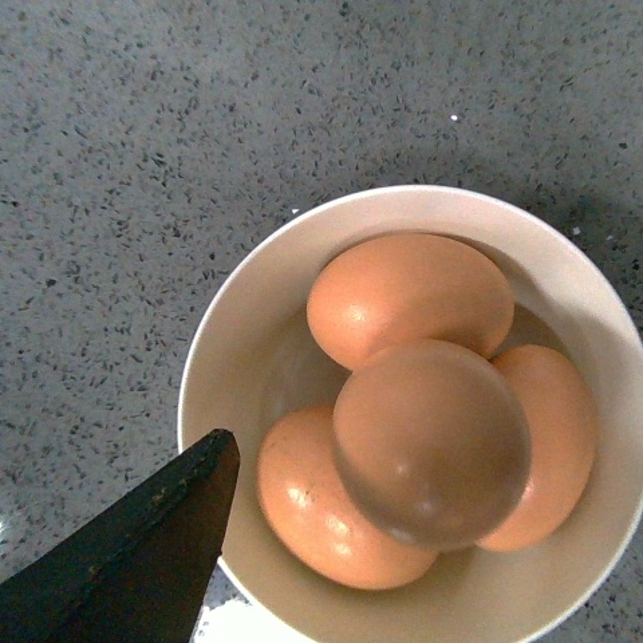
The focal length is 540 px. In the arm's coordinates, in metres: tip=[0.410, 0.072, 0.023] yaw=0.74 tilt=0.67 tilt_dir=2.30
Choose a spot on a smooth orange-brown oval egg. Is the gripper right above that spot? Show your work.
Smooth orange-brown oval egg: at (552, 391)
Going straight down, the gripper lands at: (444, 447)
Gap right in the image ≈ 0.031 m
Gap up in the image ≈ 0.011 m
Image right, in the arm's axes = (cos(yaw), sin(yaw)) = (cos(0.74), sin(0.74)) = (0.738, 0.674)
Image up, in the arm's axes = (-sin(yaw), cos(yaw)) = (-0.674, 0.738)
Move = gap right × image right + gap up × image up = 0.031 × (0.738, 0.674) + 0.011 × (-0.674, 0.738) = (0.015, 0.029) m
Target = tip + move = (0.410, 0.072) + (0.015, 0.029) = (0.425, 0.101) m
Length of the move = √(0.015² + 0.029²) = 0.033 m
Lined up (within 0.02 m)? 0.033 ≥ 0.02, so no
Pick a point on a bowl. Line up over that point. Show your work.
Bowl: at (257, 367)
Going straight down, the gripper lands at: (444, 447)
Gap right in the image ≈ -0.049 m
Gap up in the image ≈ 0.018 m
Image right, in the arm's axes = (cos(yaw), sin(yaw)) = (cos(0.74), sin(0.74)) = (0.738, 0.674)
Image up, in the arm's axes = (-sin(yaw), cos(yaw)) = (-0.674, 0.738)
Move = gap right × image right + gap up × image up = -0.049 × (0.738, 0.674) + 0.018 × (-0.674, 0.738) = (-0.048, -0.020) m
Target = tip + move = (0.410, 0.072) + (-0.048, -0.020) = (0.362, 0.052) m
Length of the move = √((-0.048)² + (-0.020)²) = 0.052 m
Lined up already (within 0.02 m)? 0.052 ≥ 0.02, so no
